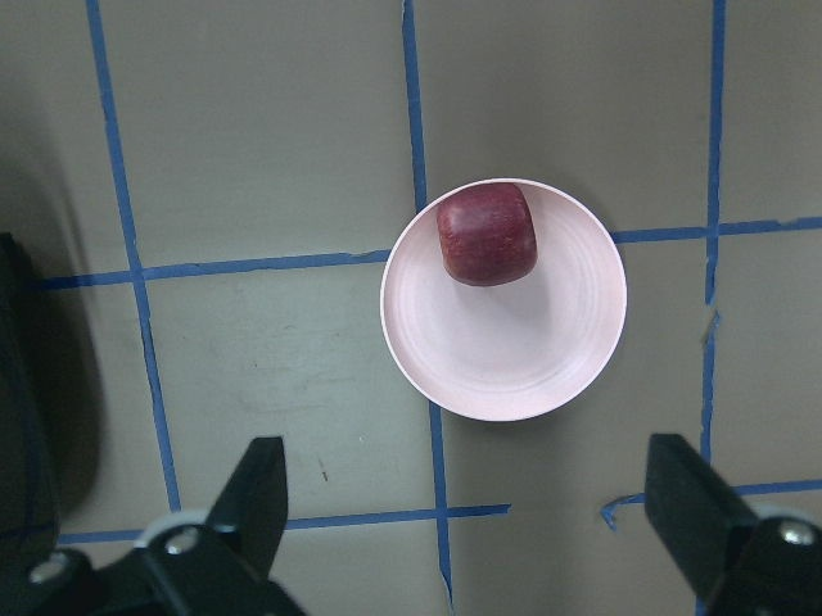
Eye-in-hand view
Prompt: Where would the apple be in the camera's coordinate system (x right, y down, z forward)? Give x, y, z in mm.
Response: (42, -58, 412)

